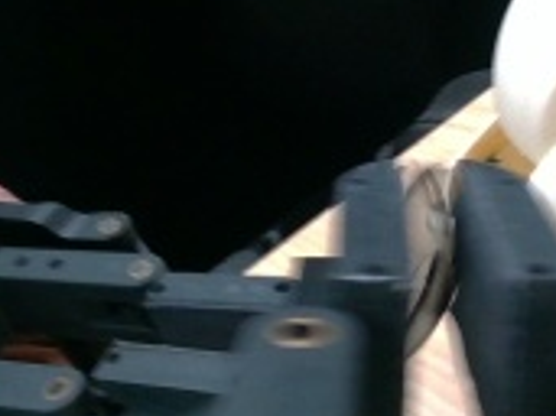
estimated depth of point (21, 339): 0.18 metres
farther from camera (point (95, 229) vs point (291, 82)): point (291, 82)
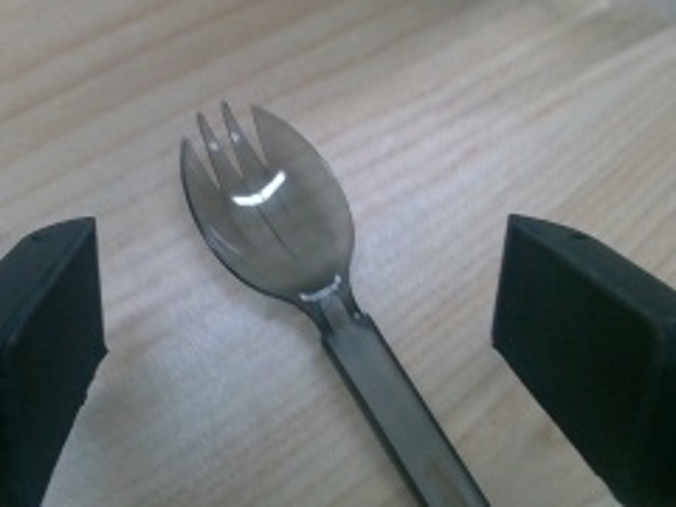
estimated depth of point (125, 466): 0.11 metres
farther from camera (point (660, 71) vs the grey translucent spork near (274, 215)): point (660, 71)
